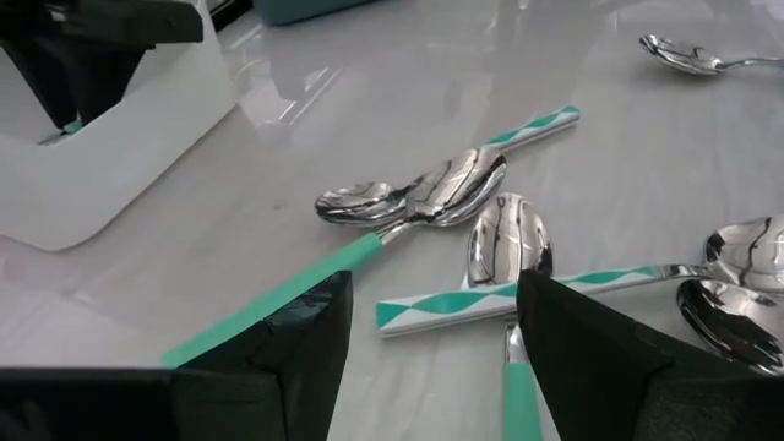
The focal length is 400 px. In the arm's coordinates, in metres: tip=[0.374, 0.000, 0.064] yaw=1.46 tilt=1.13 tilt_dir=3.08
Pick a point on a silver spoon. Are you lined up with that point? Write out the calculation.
Silver spoon: at (687, 56)
Going straight down, the gripper lands at: (437, 393)
Gap right in the image ≈ 0.185 m
Gap up in the image ≈ 0.205 m
Image right, in the arm's axes = (cos(yaw), sin(yaw)) = (cos(1.46), sin(1.46)) = (0.111, 0.994)
Image up, in the arm's axes = (-sin(yaw), cos(yaw)) = (-0.994, 0.111)
Move = gap right × image right + gap up × image up = 0.185 × (0.111, 0.994) + 0.205 × (-0.994, 0.111) = (-0.183, 0.207) m
Goal = tip + move = (0.374, 0.000) + (-0.183, 0.207) = (0.191, 0.207) m
Distance to move = √((-0.183)² + 0.207²) = 0.276 m
Lined up (within 0.02 m)? 0.276 ≥ 0.02, so no
